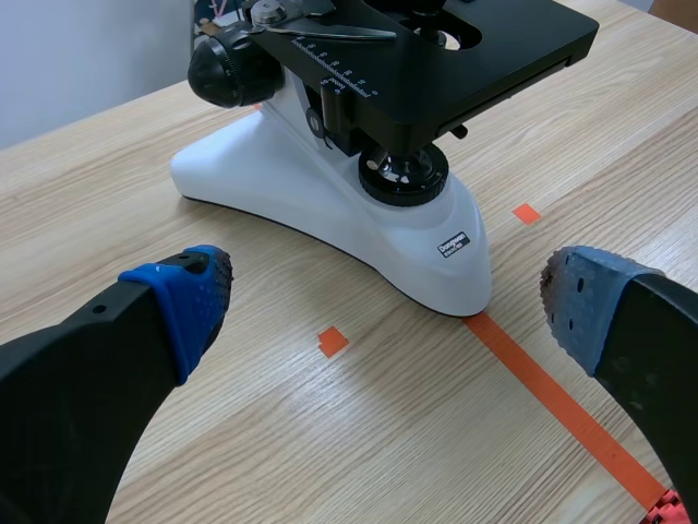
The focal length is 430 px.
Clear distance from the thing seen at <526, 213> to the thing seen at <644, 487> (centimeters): 10.7
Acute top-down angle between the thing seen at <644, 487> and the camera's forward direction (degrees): 33
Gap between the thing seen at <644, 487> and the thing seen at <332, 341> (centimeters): 8.9
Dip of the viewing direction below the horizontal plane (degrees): 55
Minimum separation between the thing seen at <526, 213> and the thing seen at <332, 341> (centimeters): 19.4
